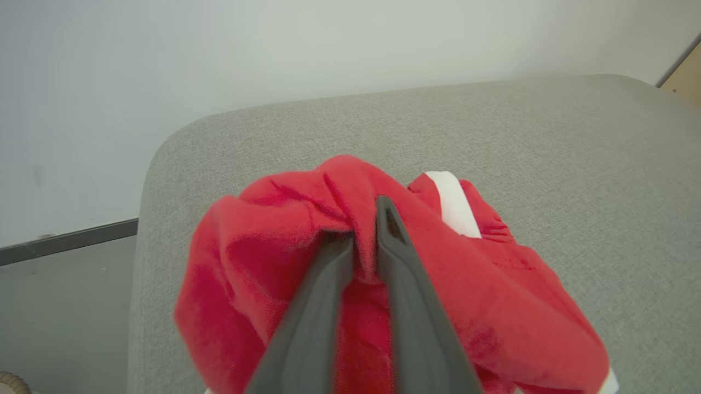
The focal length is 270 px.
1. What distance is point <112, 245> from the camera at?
Roughly 54.5 centimetres from the viewpoint.
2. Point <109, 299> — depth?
Close to 47.8 centimetres.
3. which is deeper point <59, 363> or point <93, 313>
Point <93, 313>.
